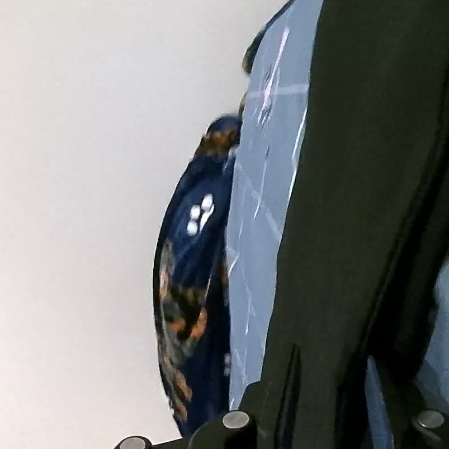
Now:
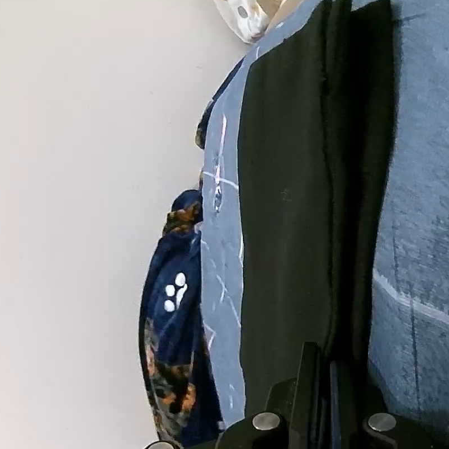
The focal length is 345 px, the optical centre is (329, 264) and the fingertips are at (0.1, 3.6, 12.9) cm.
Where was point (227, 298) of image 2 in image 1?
[263, 212]
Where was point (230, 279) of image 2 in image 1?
[271, 190]
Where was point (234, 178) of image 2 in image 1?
[300, 76]
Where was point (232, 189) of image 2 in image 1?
[289, 95]
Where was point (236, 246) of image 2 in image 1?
[287, 150]
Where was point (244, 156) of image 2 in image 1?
[321, 50]
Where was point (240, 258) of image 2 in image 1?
[293, 160]
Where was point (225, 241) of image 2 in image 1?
[271, 151]
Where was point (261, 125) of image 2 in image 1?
[347, 17]
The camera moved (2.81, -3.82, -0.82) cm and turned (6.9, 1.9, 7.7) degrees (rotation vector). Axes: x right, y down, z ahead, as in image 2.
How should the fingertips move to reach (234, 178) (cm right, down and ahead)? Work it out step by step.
In image 1: (300, 76)
Lens distortion: too large to triangulate
Depth ≈ 29.6 cm
Right of the camera ≈ -8.6 cm
Down from the camera ≈ -7.8 cm
From the fingertips = (right, down, depth) - fingertips = (-8.6, -7.8, 29.6) - (0.1, 3.6, 12.9) = (-8.7, -11.4, 16.7) cm
Between the fingers? no
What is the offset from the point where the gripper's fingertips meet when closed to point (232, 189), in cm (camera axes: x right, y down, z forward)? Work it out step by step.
In image 1: (289, 95)
Lens distortion: too large to triangulate
Depth ≈ 30.4 cm
Right of the camera ≈ -9.0 cm
Down from the camera ≈ -6.9 cm
From the fingertips = (right, down, depth) - fingertips = (-9.0, -6.9, 30.4) - (0.1, 3.6, 12.9) = (-9.1, -10.5, 17.5) cm
Between the fingers? no
